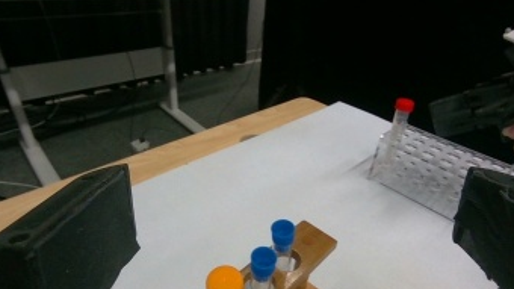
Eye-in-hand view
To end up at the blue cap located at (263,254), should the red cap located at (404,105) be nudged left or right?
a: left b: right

a

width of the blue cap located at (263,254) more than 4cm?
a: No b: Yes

a

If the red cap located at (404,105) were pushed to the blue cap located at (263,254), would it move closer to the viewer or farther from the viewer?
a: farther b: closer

b

